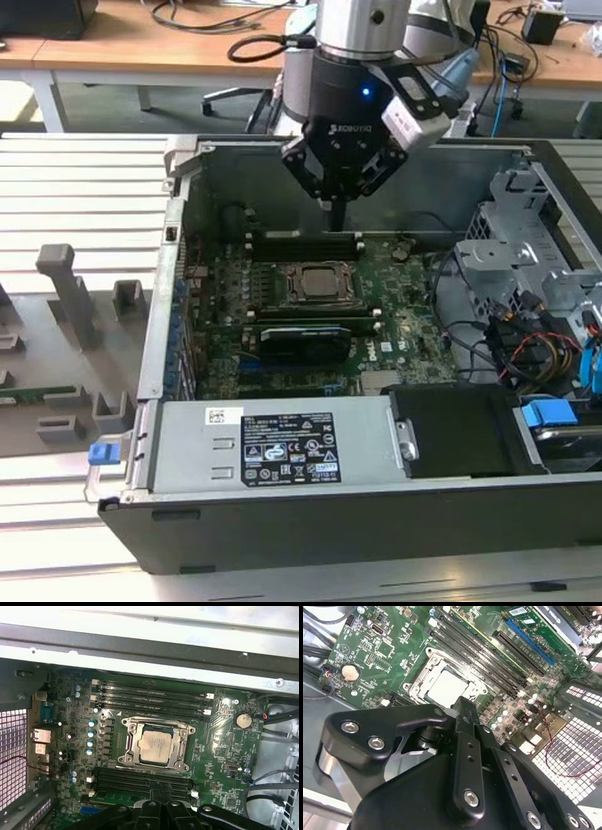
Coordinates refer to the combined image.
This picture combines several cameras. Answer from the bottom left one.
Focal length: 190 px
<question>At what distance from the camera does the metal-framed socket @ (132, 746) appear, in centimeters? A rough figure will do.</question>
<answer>26</answer>
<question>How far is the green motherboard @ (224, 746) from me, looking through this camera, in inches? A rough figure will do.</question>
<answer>10</answer>
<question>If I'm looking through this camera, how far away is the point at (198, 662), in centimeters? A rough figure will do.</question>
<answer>10</answer>
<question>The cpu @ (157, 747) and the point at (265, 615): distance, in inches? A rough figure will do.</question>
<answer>9</answer>
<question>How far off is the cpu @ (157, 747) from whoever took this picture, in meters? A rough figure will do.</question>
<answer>0.26</answer>
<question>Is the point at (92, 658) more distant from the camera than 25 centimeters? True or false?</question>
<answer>False</answer>
